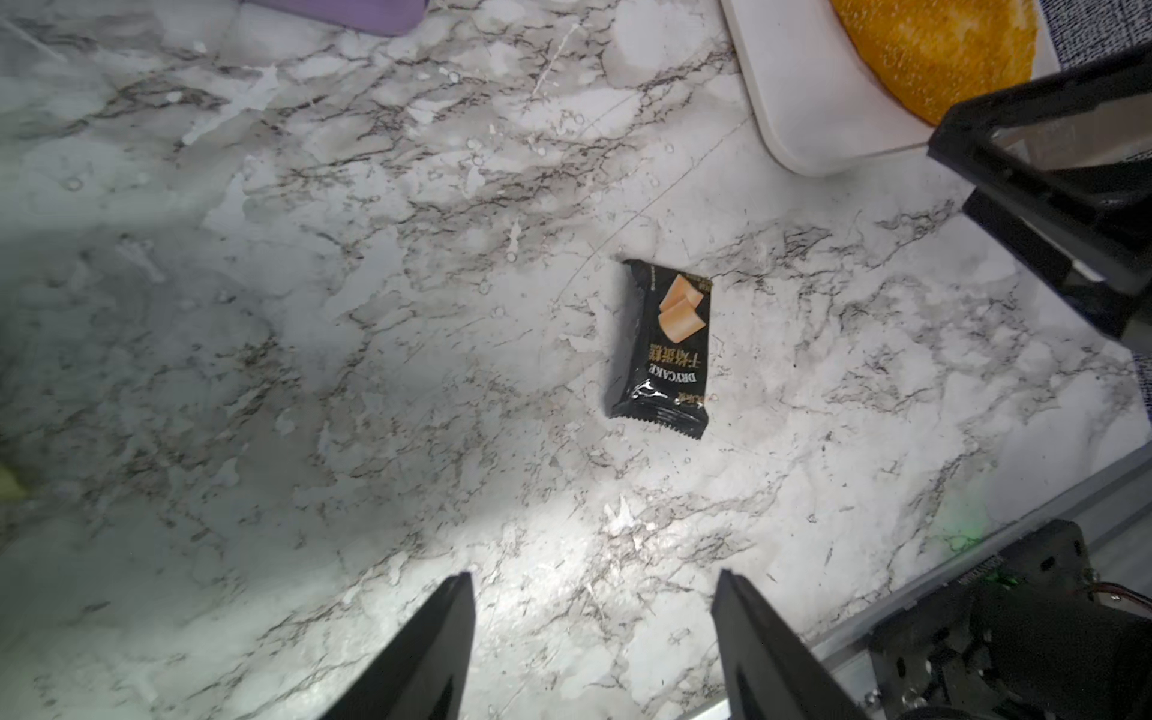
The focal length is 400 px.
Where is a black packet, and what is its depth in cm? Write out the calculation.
Location: (662, 396)
Edges: (657, 423), (674, 270)
Size in the image = √((674 − 657)² + (423 − 270)²) = 154 px
True size ≈ 7.2 cm
Depth = focal length × true size / size in the image = 400 × 7.2 / 154 = 18.7 cm
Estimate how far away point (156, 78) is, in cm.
15.9
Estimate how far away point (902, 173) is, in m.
0.273
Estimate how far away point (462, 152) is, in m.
0.191
